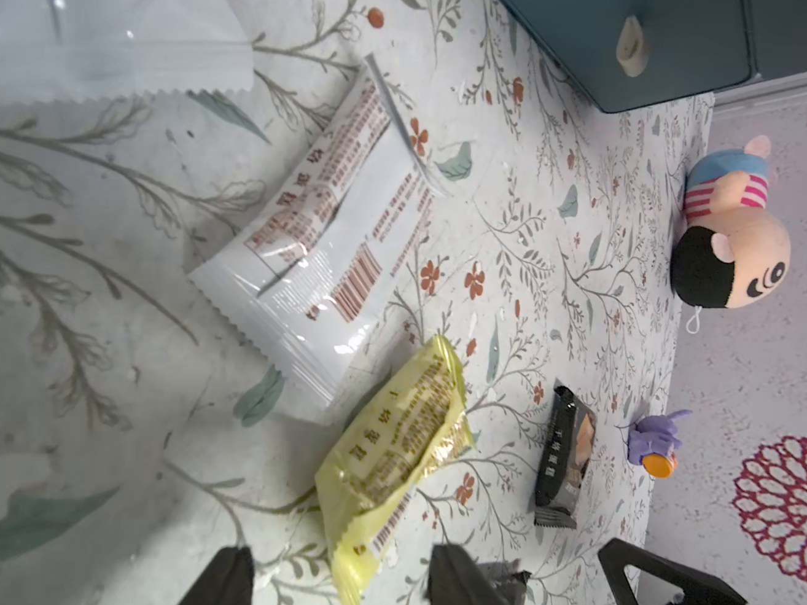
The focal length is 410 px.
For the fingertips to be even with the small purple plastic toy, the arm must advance 257 millimeters.
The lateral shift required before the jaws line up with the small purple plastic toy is 305 millimeters right.
